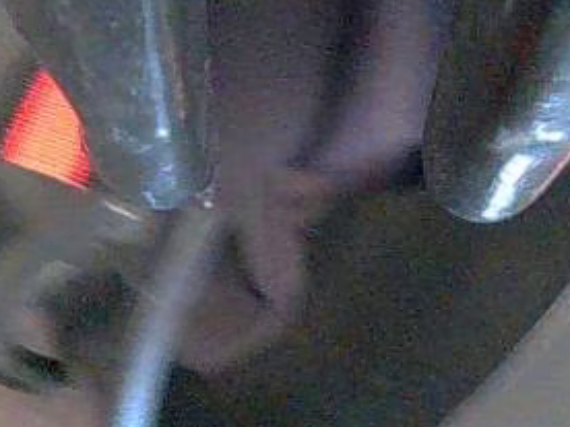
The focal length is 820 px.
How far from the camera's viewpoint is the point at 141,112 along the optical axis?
0.245ft

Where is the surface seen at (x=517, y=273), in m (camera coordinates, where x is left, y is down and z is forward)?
(-0.107, 0.028, 0.376)

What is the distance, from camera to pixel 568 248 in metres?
0.37

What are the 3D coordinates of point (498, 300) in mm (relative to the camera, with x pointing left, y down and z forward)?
(-98, 40, 376)

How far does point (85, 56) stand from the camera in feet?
0.22

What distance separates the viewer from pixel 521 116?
7.6 cm

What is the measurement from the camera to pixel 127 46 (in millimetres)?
66

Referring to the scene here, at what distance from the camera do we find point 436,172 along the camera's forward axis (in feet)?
0.32

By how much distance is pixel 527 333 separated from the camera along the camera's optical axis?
36.9 centimetres

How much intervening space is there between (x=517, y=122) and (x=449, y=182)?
0.02 m

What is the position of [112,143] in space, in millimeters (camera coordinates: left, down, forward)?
(17, -7, 80)

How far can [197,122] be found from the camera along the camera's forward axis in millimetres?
81

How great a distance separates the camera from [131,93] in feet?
0.23
